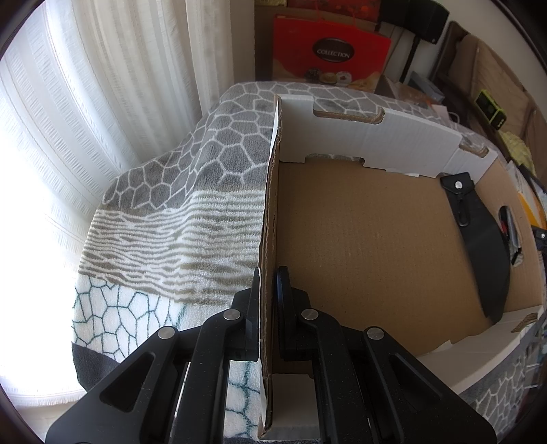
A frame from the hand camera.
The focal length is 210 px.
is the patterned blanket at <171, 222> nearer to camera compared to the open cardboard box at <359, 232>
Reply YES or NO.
NO
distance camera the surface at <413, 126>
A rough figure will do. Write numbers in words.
thirteen centimetres
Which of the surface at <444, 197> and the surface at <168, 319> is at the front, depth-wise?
the surface at <168, 319>
